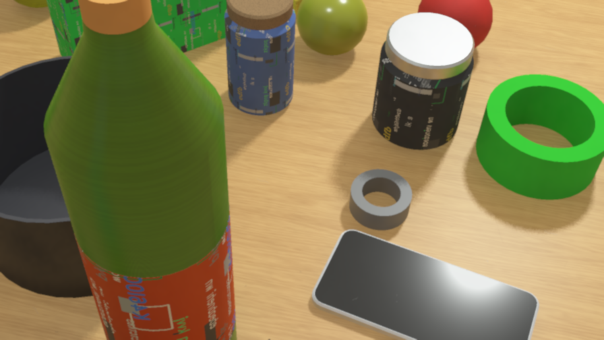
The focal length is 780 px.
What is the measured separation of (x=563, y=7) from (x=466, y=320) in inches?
16.97

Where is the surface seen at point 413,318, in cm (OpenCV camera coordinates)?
(8.2, 10.9, 57.3)

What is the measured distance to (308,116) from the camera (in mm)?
723

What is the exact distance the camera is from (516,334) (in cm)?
56.7

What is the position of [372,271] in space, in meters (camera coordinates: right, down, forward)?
(0.054, 0.078, 0.600)

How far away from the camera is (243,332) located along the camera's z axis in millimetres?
570

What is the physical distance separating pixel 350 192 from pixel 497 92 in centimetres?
16.3

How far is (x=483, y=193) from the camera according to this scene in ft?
2.19

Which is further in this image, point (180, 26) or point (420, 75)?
point (180, 26)

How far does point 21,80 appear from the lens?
0.62m

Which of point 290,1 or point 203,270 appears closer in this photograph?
point 203,270

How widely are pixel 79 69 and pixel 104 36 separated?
0.03 m

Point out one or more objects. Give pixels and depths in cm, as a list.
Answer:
- jar (260, 54): 66.0 cm

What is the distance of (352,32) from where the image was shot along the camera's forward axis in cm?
74.4

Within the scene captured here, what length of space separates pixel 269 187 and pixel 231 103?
0.11 metres

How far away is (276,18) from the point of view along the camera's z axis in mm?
639

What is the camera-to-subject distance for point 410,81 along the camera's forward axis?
63.8 centimetres
